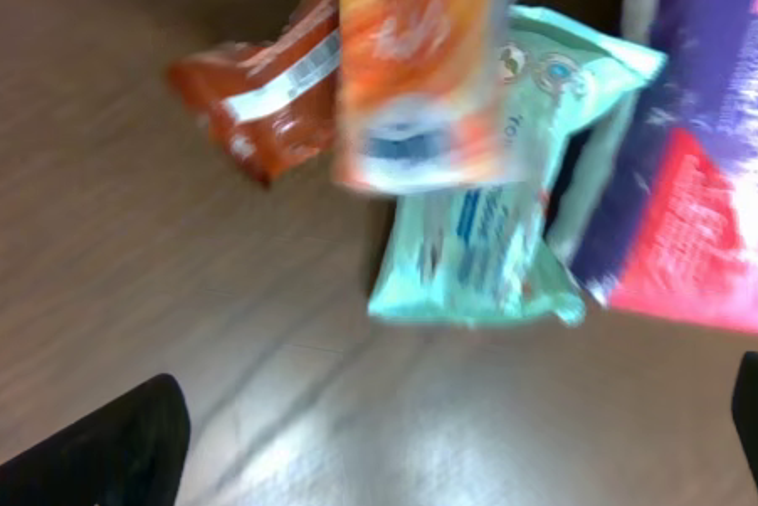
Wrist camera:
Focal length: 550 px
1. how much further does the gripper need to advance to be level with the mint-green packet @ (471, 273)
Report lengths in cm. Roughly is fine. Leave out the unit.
9
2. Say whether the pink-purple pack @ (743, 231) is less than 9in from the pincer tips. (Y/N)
Y
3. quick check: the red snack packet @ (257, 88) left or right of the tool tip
left
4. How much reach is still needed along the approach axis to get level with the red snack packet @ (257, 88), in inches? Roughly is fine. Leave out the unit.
4
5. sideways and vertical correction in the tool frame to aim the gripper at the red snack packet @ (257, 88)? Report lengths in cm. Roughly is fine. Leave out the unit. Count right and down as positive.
-6, -4
